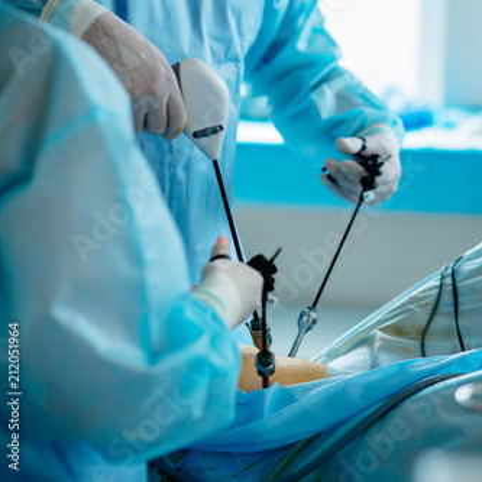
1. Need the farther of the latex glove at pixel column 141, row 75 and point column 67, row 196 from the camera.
The latex glove at pixel column 141, row 75.
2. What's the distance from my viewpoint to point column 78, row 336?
~90.4 cm.
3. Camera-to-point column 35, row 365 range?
~93.1 cm.
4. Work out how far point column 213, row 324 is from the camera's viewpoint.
~95.7 cm.
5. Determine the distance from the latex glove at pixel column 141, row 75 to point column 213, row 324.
~30.4 cm.
